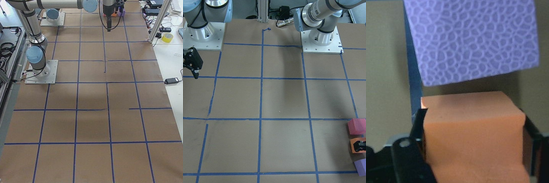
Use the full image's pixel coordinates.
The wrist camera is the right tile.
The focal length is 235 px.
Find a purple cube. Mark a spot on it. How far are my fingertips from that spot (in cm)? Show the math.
Where the fingertips would meet: pixel (471, 120), depth ≈ 15.9 cm
Purple cube: pixel (470, 13), depth ≈ 10.9 cm
Forward = object depth - fingertip depth = 10.9 - 15.9 = -5.0 cm
Right of the fingertips ≈ -0.4 cm
Down from the fingertips ≈ -6.1 cm
Straight-line distance = √(forward² + right² + down²) = √((-5.0)² + (-0.4)² + (-6.1)²) = 7.9 cm
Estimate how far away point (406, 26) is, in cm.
17.3
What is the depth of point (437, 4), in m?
0.107
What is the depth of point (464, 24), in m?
0.110
